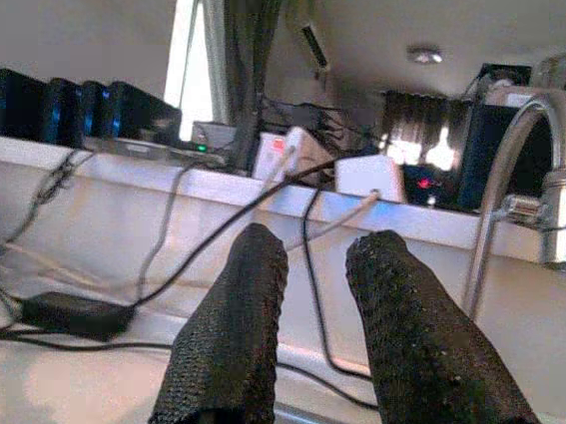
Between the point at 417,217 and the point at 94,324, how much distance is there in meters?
0.413

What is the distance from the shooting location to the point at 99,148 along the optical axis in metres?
0.496

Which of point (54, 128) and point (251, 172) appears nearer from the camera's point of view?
point (251, 172)

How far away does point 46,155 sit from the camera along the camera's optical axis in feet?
1.896

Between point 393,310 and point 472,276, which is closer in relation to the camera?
point 393,310

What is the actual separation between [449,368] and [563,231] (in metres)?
0.175

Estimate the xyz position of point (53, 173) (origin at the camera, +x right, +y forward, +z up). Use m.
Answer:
(-0.328, 0.573, 0.055)

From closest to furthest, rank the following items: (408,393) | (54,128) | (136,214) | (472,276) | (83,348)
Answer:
(408,393) → (472,276) → (83,348) → (136,214) → (54,128)

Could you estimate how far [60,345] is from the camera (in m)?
0.469

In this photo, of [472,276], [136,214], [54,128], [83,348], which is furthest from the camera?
[54,128]

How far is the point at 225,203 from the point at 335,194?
0.145 m

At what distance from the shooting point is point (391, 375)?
73mm

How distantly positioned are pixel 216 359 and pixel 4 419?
0.399 meters

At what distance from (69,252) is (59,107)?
0.253 m

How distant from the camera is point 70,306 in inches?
20.39

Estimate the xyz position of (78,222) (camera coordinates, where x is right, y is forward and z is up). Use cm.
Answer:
(-29.5, 57.5, -1.6)

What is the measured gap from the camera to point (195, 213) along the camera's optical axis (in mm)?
519

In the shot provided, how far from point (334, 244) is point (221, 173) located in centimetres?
16.5

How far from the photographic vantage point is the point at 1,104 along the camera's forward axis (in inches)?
26.08

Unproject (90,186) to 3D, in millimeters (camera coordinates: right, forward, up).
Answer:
(-275, 571, 37)

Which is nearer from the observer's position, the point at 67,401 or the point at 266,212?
the point at 67,401

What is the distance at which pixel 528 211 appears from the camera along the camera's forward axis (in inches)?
8.94

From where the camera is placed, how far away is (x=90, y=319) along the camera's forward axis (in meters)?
0.502
